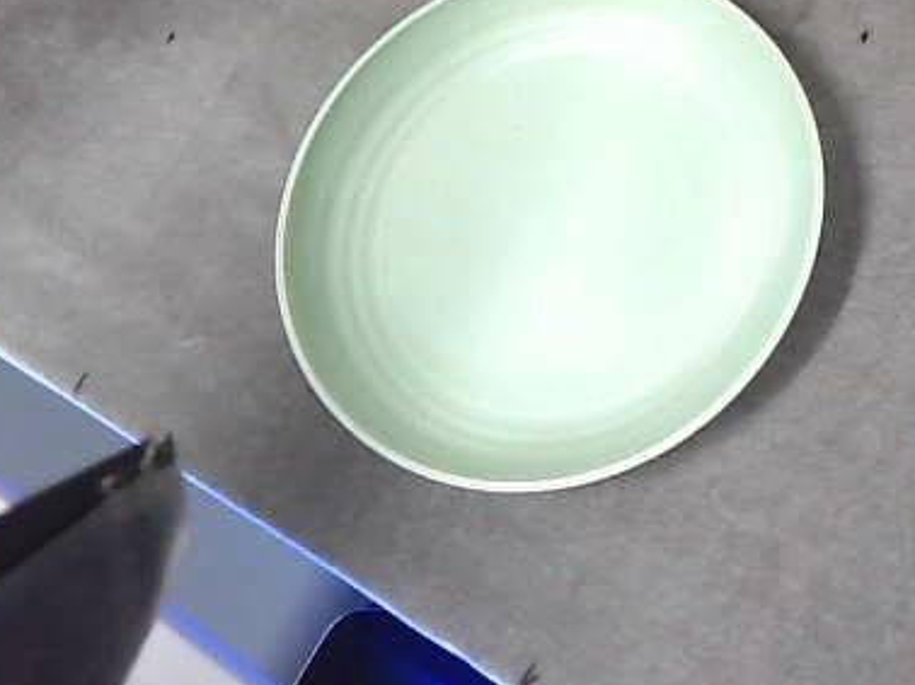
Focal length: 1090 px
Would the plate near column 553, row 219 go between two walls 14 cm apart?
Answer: No.
